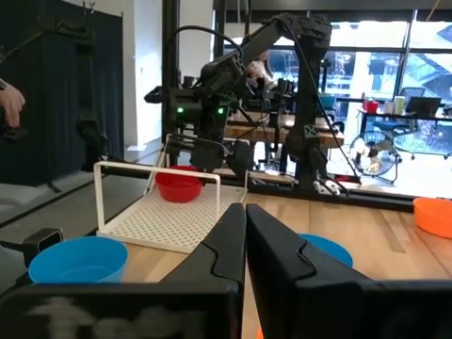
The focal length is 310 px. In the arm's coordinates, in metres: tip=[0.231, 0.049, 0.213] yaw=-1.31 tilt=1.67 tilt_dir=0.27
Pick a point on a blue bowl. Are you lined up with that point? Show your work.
Blue bowl: pixel (85, 260)
Going straight down, the gripper lands: below the picture
Offset right in the picture ≈ -0.210 m
Offset up in the picture ≈ 0.293 m
Picture right, in the arm's axes = (cos(yaw), sin(yaw)) = (cos(-1.31), sin(-1.31)) = (0.258, -0.966)
Picture up, in the arm's axes = (-sin(yaw), cos(yaw)) = (0.966, 0.258)
Move = offset right × picture right + offset up × picture up = -0.210 × (0.258, -0.966) + 0.293 × (0.966, 0.258) = (0.229, 0.278) m
Target = tip + move = (0.231, 0.049) + (0.229, 0.278) = (0.460, 0.327) m
Length of the move = √(0.229² + 0.278²) = 0.360 m
Lined up (within 0.02 m)? 0.360 ≥ 0.02, so no
